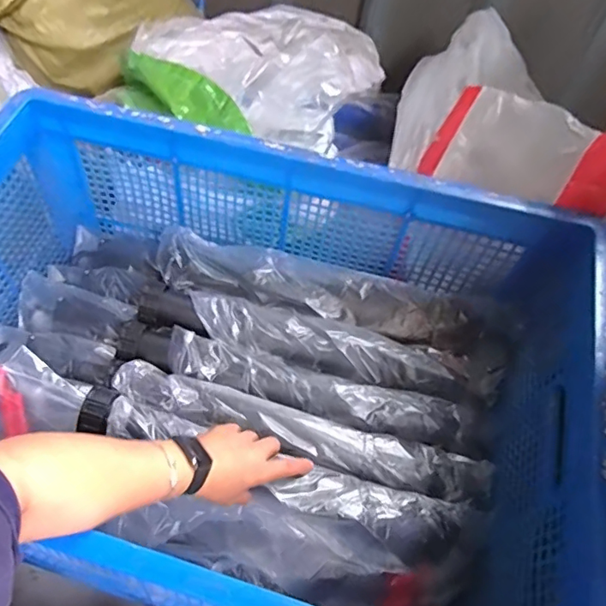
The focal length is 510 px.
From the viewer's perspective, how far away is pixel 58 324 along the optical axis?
29.24 inches

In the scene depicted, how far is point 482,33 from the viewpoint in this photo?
1052 millimetres

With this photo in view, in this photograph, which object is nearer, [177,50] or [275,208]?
[275,208]

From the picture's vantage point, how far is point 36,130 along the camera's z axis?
742 millimetres

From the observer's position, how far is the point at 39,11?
1101 millimetres

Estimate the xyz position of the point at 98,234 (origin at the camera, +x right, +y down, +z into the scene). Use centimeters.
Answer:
(-36.5, -11.3, 89.8)

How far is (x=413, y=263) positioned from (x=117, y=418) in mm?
491

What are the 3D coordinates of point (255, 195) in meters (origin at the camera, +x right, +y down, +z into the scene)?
(-0.078, -0.144, 0.785)

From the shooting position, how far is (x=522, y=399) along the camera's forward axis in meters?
0.697

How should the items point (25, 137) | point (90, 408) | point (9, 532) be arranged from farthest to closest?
point (25, 137)
point (90, 408)
point (9, 532)

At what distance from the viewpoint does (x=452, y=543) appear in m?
0.619

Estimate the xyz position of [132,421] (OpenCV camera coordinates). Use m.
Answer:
(-0.202, 0.139, 0.560)

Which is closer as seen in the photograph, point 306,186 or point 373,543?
point 373,543

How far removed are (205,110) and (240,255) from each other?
216 millimetres

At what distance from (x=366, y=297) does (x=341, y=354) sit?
4.23 inches

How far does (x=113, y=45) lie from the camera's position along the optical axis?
3.800 ft

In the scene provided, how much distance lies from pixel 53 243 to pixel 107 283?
0.138 metres

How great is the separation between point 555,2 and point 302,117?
25.99 inches

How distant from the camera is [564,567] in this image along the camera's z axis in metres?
0.473

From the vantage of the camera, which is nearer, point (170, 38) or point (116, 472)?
point (116, 472)

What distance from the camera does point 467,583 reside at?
0.604m

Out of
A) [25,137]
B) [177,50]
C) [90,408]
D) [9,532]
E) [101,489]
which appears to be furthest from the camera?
[177,50]

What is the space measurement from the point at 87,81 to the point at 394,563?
1152 mm
